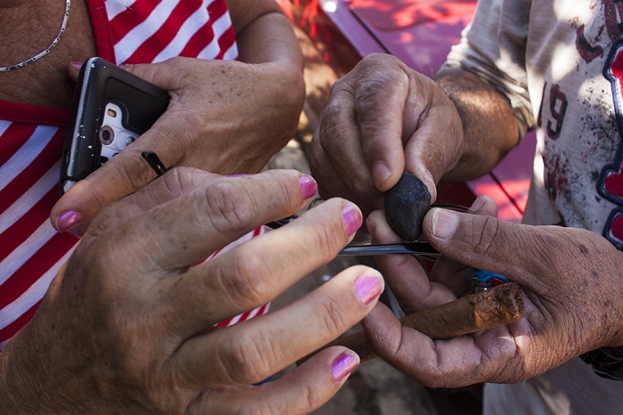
Would you say the spot at pixel [93, 191] or the spot at pixel [508, 110] is farther from the camera?
Answer: The spot at pixel [508, 110].
Is the black stone seen at [407, 207] less than 30 centimetres out from the lens?
Answer: Nope.
i need the depth for the black phone case seen at [93, 108]
Roughly is fine. Write numbers in words.
Answer: Thirty-nine centimetres.
Checking: how far is the black phone case seen at [93, 108] from the spot at pixel [533, 316]? Roughly is fine. Write numbers in words.
Answer: Twenty-six centimetres.
